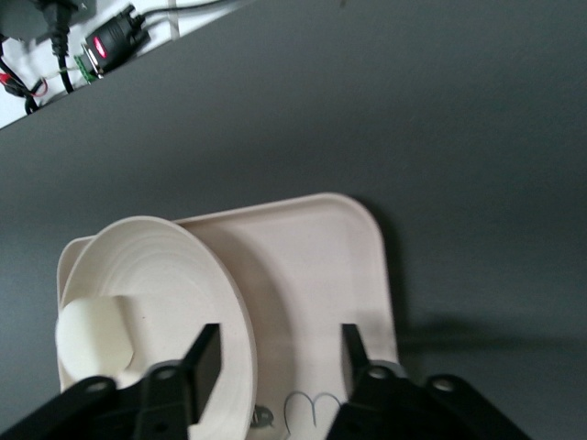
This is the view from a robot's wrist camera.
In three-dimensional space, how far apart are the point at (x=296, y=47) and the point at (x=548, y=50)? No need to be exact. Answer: Around 145 millimetres.
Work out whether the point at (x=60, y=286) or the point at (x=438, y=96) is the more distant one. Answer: The point at (x=60, y=286).
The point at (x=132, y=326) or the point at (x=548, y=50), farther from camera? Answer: The point at (x=132, y=326).
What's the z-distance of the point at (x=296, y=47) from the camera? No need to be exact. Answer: Around 241 millimetres.
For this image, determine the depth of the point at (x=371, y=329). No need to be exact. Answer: Around 209 millimetres.
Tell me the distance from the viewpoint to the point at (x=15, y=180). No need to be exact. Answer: Around 383 millimetres.
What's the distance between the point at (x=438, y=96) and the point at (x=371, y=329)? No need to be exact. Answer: Around 140 millimetres.
